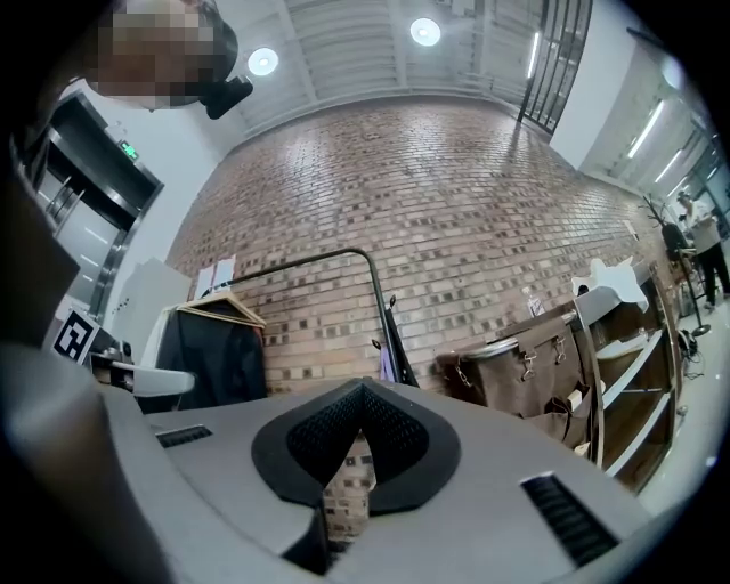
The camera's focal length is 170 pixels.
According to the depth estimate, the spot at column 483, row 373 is 13.8 inches from the camera.
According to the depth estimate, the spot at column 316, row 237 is 42.1 inches from the camera.
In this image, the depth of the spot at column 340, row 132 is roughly 67.4 inches.
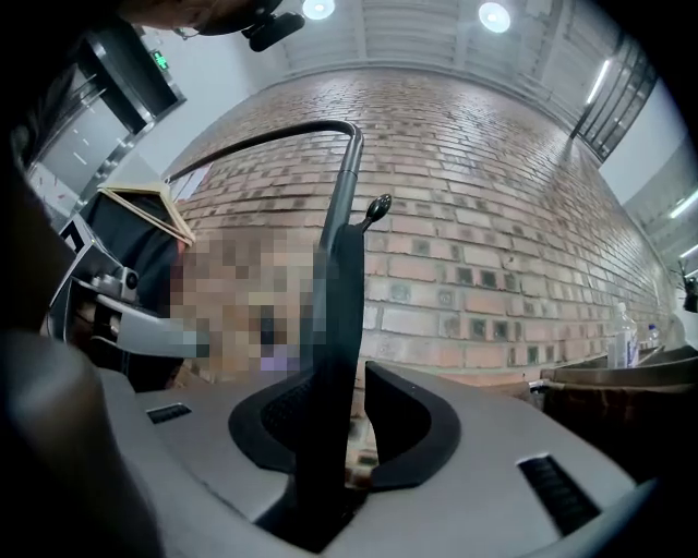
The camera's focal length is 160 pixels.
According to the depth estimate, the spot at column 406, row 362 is 12.3 inches from the camera.
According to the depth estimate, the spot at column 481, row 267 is 14.1 inches from the camera.
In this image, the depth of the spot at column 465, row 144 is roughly 21.3 inches.
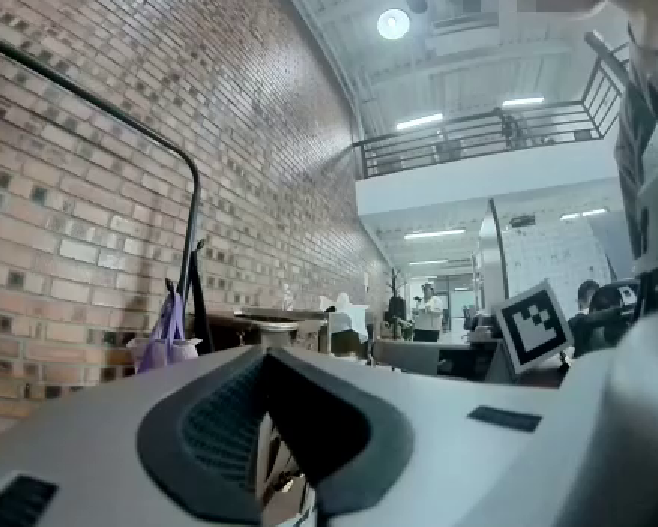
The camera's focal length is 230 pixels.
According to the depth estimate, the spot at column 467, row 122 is 145.7 inches from the camera.
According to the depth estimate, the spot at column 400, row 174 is 148.5 inches from the camera.
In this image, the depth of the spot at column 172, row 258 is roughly 28.5 inches.
